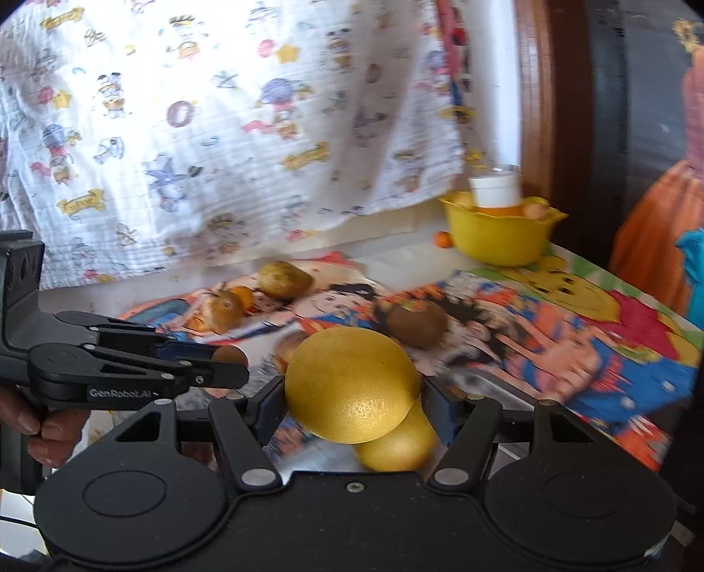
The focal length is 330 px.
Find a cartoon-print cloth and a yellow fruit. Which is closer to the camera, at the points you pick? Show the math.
Cartoon-print cloth: pixel (165, 133), depth ≈ 30.7 cm
Yellow fruit: pixel (350, 386), depth ≈ 11.6 cm
Comparison: 11.6 < 30.7
Answer: yellow fruit
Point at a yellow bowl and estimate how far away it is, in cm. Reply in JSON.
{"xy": [500, 241], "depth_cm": 46.7}
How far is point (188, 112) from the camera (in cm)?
30.8
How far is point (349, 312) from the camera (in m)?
0.41
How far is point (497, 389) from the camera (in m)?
0.27
